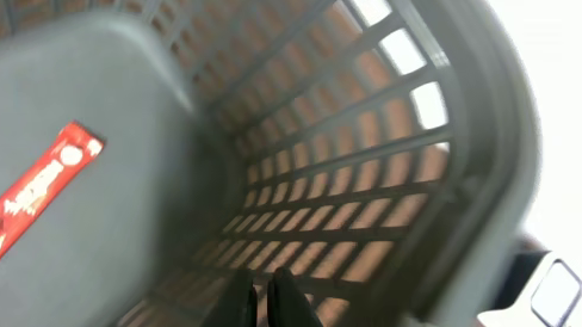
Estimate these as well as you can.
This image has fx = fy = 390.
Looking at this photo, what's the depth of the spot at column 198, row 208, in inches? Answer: Around 13.5in
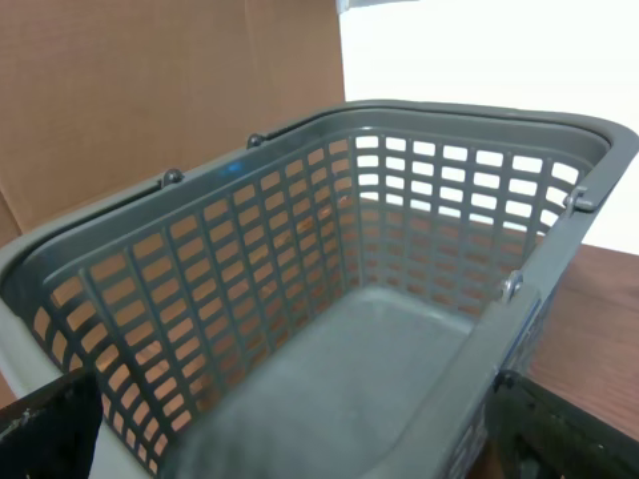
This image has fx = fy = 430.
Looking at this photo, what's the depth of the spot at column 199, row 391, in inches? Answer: Around 17.2in
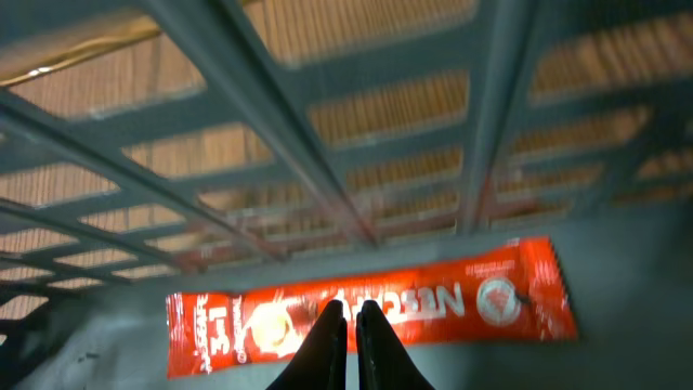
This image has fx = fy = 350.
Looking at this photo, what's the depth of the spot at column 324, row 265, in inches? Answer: Around 5.6in
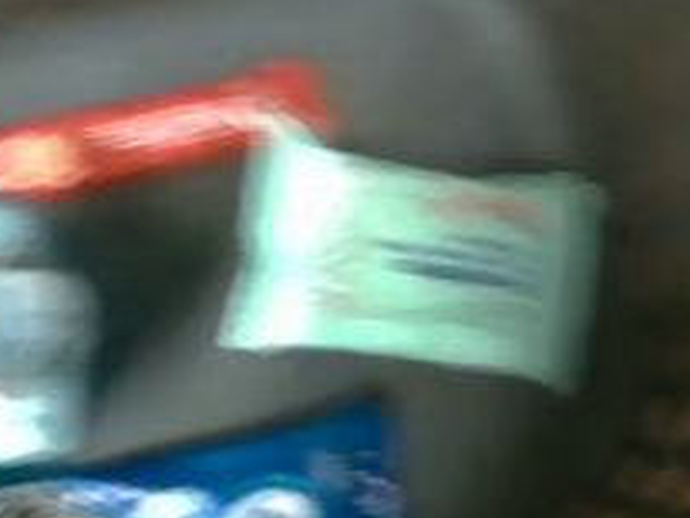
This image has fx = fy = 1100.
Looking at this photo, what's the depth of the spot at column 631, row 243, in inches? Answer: Around 17.4in
